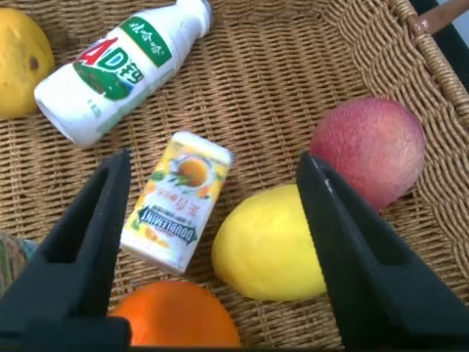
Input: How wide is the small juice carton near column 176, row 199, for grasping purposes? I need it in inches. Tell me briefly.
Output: Just about 1.6 inches.
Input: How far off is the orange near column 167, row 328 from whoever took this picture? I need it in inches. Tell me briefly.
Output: Around 5.3 inches.
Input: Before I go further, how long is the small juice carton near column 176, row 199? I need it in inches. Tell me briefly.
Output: It comes to about 3.2 inches.
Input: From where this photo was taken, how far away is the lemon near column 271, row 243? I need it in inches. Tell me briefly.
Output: I'd estimate 6.4 inches.
